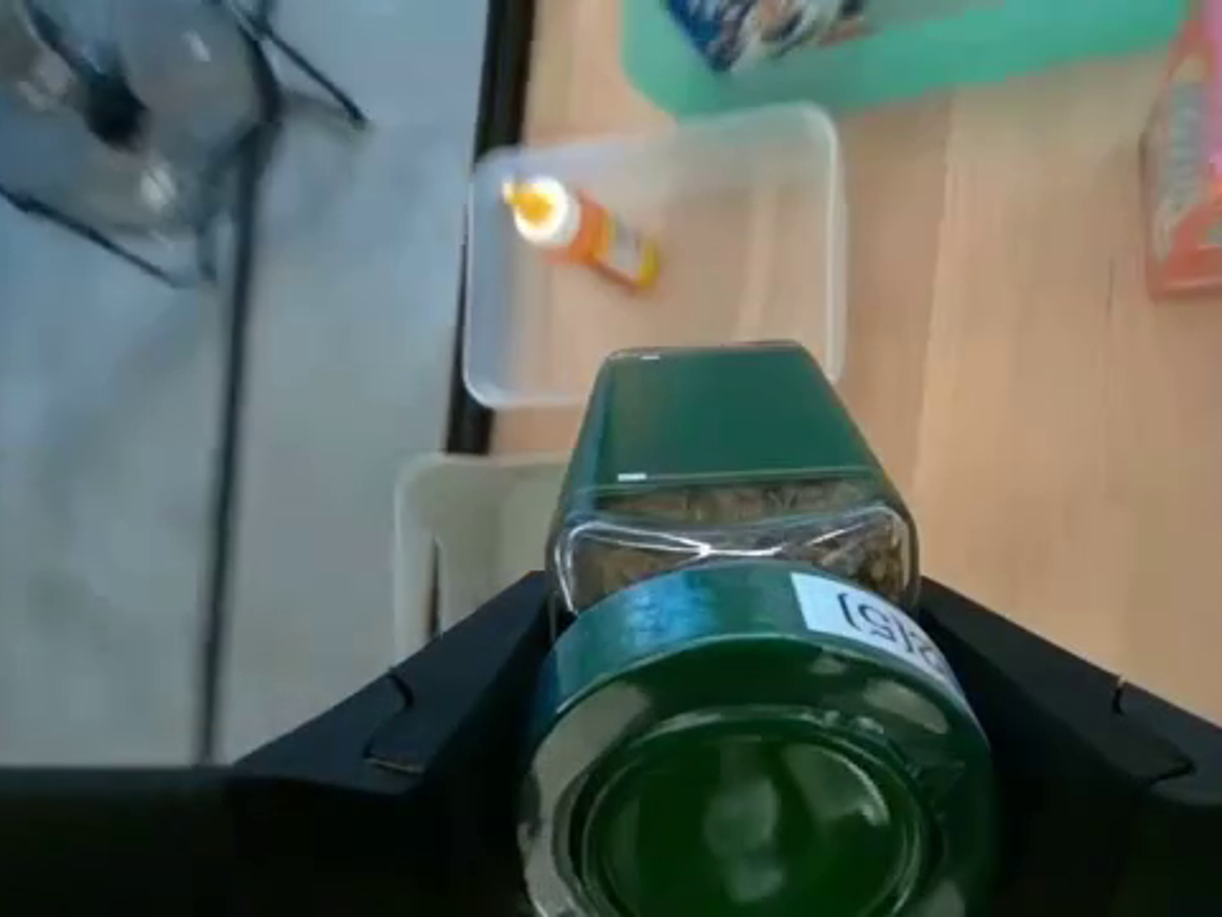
The real-world width of the small orange-capped bottle is close to 3.0 cm.
